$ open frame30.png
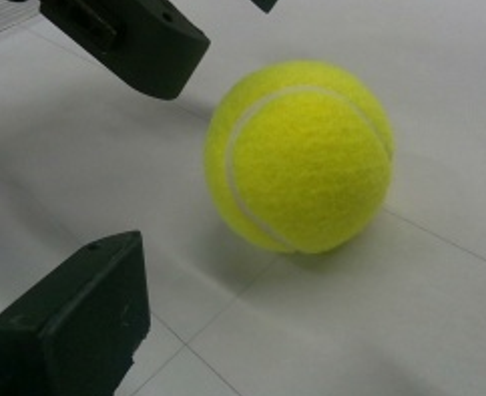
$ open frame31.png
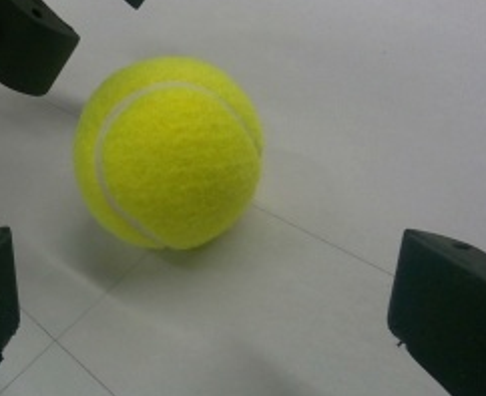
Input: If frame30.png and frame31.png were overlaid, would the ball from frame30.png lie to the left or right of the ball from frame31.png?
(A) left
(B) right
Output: B
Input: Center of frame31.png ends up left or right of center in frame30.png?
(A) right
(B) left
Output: A
